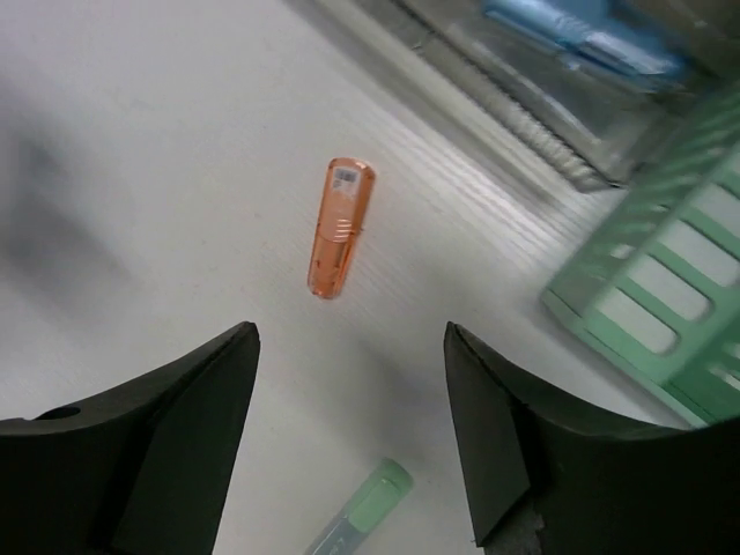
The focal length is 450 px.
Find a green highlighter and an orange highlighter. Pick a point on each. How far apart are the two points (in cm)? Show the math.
Green highlighter: pixel (382, 491), depth ≈ 28.2 cm
Orange highlighter: pixel (350, 178), depth ≈ 26.5 cm
Difference in the image plane ≈ 19.3 cm
Depth difference = 28.2 − 26.5 = 1.7 cm
Straight-line distance = √(difference in the image plane² + depth difference²) = √(19.3² + 1.7²) = 19.4 cm
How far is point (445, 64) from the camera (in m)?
0.195
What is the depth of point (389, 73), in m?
0.266
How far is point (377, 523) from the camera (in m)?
0.288
